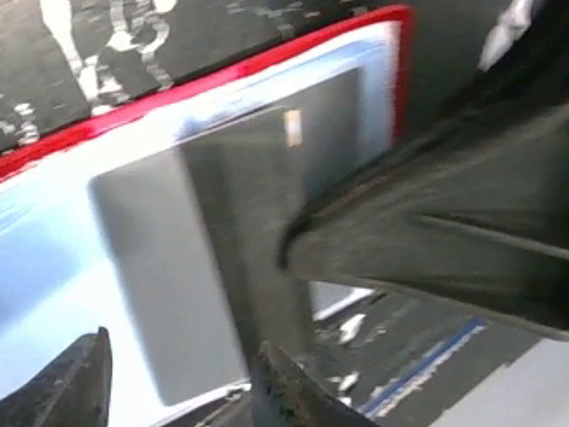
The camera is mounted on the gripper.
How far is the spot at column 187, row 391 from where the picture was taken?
207 millimetres
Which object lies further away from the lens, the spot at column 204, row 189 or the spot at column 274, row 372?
The spot at column 204, row 189
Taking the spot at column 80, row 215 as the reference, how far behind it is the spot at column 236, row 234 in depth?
30 millimetres
